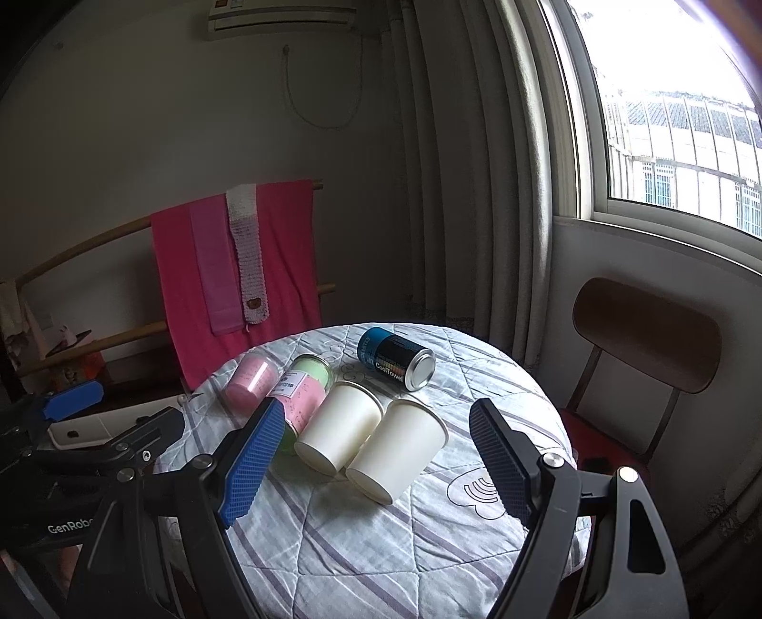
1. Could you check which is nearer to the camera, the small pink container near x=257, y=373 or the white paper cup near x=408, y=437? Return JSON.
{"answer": "white paper cup"}
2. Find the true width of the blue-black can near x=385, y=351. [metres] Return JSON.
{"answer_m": 0.057}
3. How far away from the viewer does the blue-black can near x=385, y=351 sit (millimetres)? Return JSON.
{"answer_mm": 413}
